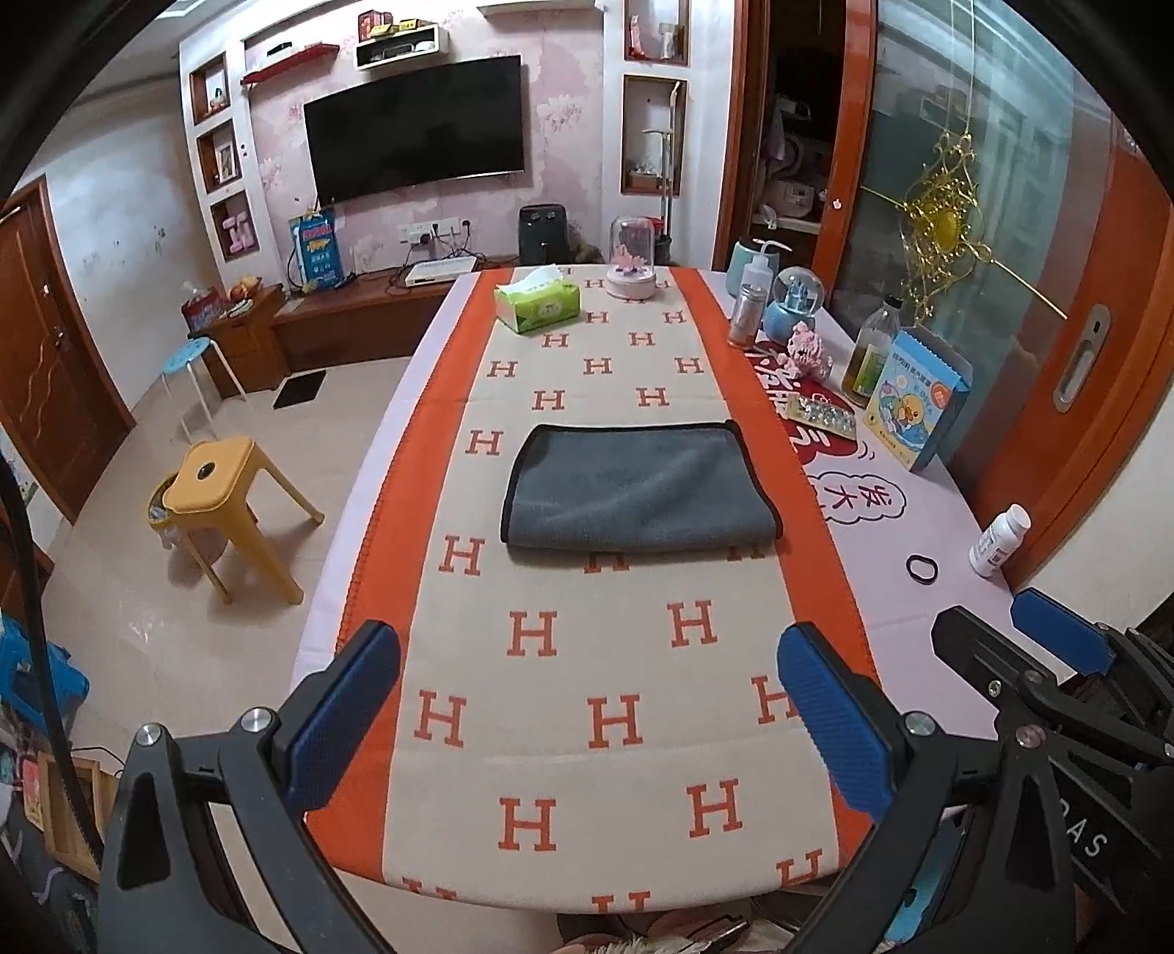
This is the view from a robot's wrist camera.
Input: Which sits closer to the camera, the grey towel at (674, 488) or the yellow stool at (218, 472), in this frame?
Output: grey towel
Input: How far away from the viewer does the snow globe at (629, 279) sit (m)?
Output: 0.85
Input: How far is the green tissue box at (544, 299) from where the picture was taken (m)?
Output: 0.75
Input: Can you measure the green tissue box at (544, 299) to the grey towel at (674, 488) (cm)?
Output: 46
